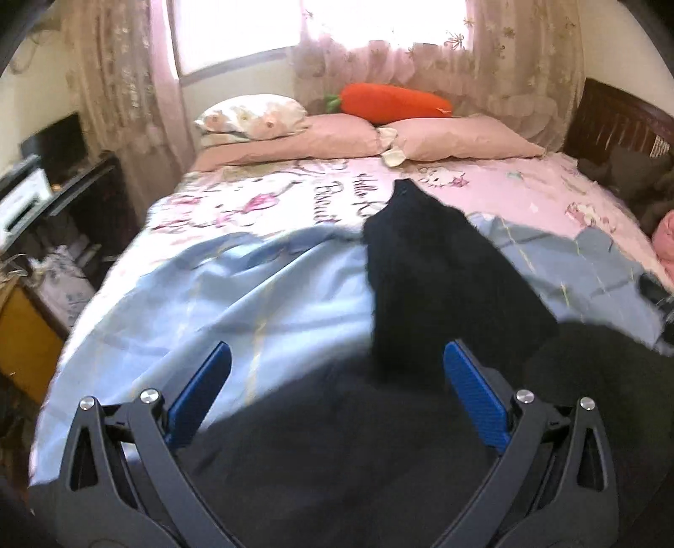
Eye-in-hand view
<question>I'd like the distance from the camera to the spot at (347, 471). Measure in cm. A rough figure will do. Digits only.</question>
<answer>16</answer>
<question>quick check: the spot at (325, 277) or the spot at (438, 138) closer to cam?</question>
<answer>spot at (325, 277)</answer>
<question>For the spot at (253, 417) and the spot at (375, 124), which is farther from the camera?</question>
<answer>spot at (375, 124)</answer>
<question>Check if the spot at (449, 473) is closer to camera than the spot at (191, 385). (yes/no)</question>
<answer>no</answer>
<question>Estimate the true distance between the spot at (438, 138) and the spot at (449, 473). Measure in cm. A rough figure will do. Digits only.</question>
<answer>81</answer>
<question>Estimate, in the real 3D scene, the distance from the spot at (347, 471) to the spot at (325, 277). Measure in cm. A rough figure will do. Digits only.</question>
<answer>25</answer>
